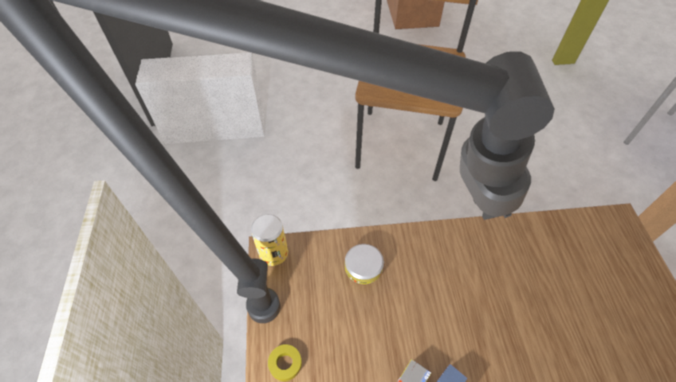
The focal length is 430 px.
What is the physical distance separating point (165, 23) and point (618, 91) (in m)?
2.77

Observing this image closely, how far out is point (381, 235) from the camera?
3.360ft

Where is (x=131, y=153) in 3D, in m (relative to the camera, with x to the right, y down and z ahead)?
(-0.225, -0.041, 0.473)

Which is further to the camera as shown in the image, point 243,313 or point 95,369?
point 243,313

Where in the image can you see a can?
(269, 239)

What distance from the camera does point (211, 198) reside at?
2.04 meters

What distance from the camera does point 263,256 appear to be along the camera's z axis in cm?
94.5

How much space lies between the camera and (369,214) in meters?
1.99

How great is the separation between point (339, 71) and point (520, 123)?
0.526 ft

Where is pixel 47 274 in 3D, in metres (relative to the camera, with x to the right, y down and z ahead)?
(-1.221, 0.350, 1.821)

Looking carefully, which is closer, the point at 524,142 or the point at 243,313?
the point at 524,142

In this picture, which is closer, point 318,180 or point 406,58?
point 406,58

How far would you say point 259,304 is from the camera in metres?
0.85

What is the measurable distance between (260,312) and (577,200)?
1.73 meters

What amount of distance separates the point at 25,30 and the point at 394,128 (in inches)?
80.02

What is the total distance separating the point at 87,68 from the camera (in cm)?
39.4

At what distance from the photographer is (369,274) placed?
92.8 cm

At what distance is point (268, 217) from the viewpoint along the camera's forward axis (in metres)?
0.91
